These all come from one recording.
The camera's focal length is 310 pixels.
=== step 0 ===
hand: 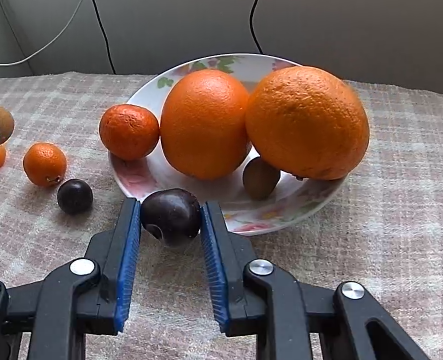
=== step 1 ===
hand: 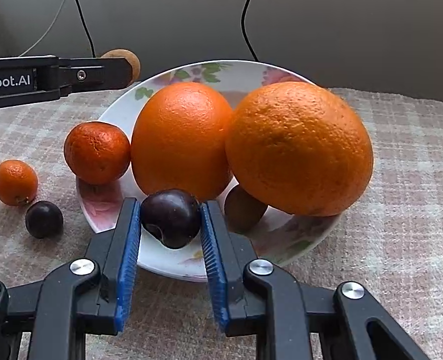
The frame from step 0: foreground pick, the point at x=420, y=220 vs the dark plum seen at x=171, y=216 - the dark plum seen at x=171, y=216
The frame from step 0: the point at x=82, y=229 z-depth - 207 mm
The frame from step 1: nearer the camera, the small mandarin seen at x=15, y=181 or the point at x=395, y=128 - the small mandarin seen at x=15, y=181
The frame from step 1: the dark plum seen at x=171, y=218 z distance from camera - 114 mm
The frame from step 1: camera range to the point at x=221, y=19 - 349 mm
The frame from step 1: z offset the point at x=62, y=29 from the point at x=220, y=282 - 319 mm
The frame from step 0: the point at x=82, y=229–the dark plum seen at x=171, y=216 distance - 126 mm
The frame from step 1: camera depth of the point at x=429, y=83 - 352 mm
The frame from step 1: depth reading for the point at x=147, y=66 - 423 mm
